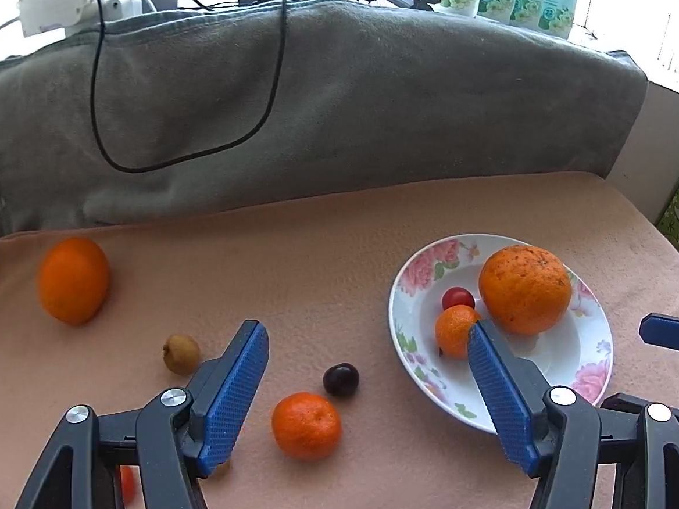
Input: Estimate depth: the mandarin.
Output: Around 170mm
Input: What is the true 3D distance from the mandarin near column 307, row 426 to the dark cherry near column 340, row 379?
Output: Around 43mm
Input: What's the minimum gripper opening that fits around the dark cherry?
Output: Around 23mm
